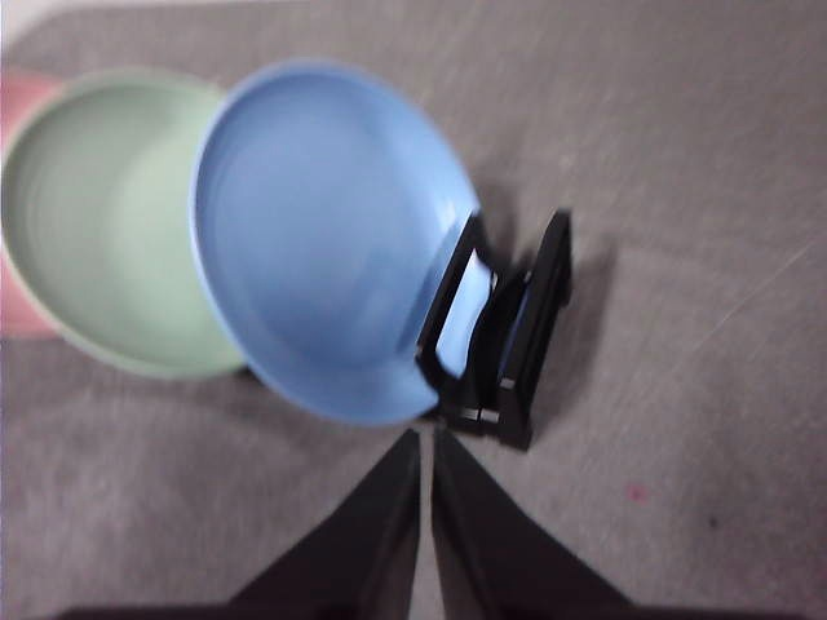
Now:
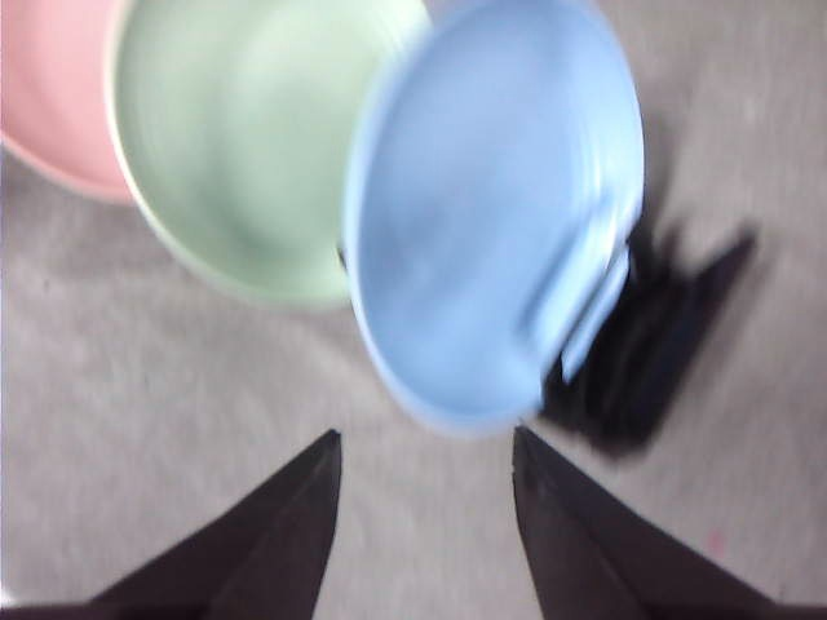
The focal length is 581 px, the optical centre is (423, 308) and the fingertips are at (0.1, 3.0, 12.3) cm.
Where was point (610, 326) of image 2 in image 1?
[482, 326]
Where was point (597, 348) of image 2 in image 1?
[475, 345]
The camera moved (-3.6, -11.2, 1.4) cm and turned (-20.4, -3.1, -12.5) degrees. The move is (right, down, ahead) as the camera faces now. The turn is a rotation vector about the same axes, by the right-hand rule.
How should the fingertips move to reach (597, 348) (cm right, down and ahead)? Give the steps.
In image 1: (475, 345)
Lens distortion: small
Without the rotation = (475, 345) rotated by (20.4, 3.1, 12.5) degrees = (523, 149)
Shift in y = 149 - 348 = -199 px
Pixels from centre = 149 - 308 = -159 px
Depth = (focal length * move down - pixels from centre * move ahead) / shift = (581 * (-11.2) - (-159) * 1.4) / (-199) = (-6507.2 - (-222.6)) / (-199) = -6284.6 / (-199) = 31.6 cm
Right of the camera = (x - centre x) * depth / focal length = (597 - 423) * 31.6 / 581 = 9.5 cm
Down from the camera = (y - centre y) * depth / focal length = (348 - 308) * 31.6 / 581 = 2.2 cm
Offset = (right, down, depth) - fingertips = (9.5, 2.2, 31.6) - (0.1, 3.0, 12.3) = (9.4, -0.8, 19.3) cm
Between the fingers? no
